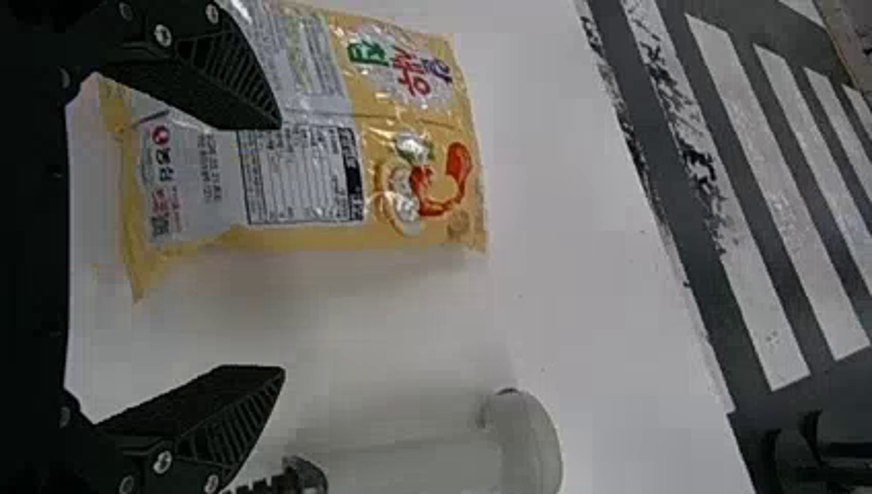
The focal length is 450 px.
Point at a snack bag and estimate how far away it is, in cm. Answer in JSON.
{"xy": [360, 180], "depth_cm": 25.7}
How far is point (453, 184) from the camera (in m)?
0.300
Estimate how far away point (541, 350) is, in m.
0.359
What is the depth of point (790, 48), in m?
3.869
